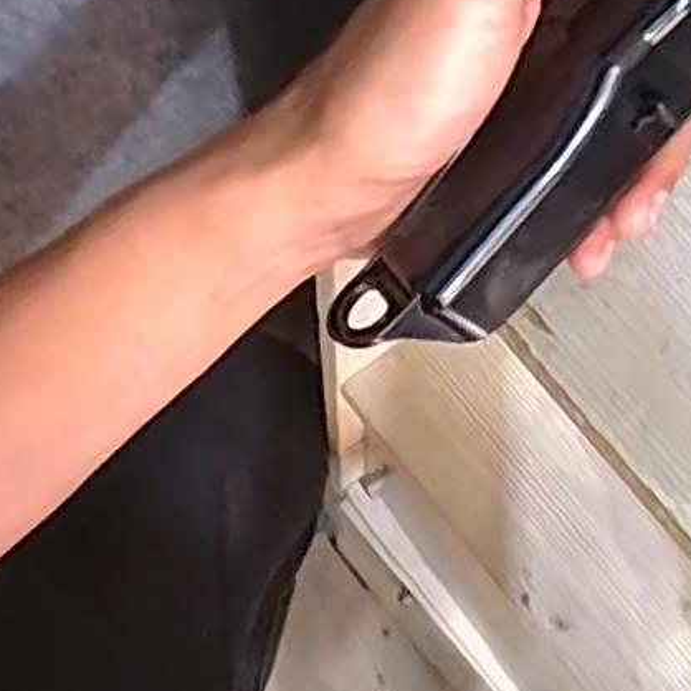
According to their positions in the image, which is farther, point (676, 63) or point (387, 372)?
point (387, 372)

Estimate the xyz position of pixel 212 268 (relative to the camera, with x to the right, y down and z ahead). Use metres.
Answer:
(-0.037, -0.021, 0.293)

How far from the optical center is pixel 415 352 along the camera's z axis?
578 millimetres

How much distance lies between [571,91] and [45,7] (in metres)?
0.256

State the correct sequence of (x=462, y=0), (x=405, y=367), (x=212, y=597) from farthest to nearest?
(x=212, y=597), (x=405, y=367), (x=462, y=0)

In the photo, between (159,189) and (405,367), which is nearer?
(159,189)

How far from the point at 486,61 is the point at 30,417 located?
0.578 ft

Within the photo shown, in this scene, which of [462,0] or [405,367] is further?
[405,367]

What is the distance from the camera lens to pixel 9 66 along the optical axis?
43.9 centimetres

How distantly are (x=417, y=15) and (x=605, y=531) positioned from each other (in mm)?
378

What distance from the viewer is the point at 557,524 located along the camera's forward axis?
552 mm

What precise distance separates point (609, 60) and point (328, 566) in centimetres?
97.1

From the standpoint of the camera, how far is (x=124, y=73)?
0.482 meters

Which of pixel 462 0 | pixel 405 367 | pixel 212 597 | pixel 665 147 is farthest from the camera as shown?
pixel 212 597

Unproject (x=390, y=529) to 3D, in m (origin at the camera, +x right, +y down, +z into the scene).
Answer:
(0.037, 0.149, 0.843)

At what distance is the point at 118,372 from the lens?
1.019ft

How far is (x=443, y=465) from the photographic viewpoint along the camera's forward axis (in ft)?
1.859

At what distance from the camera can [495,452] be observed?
1.850ft

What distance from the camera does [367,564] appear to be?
1155 mm

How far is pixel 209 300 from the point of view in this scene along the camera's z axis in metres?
0.301

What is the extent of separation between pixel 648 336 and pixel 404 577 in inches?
22.70

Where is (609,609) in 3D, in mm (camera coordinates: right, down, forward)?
(136, 136, 533)
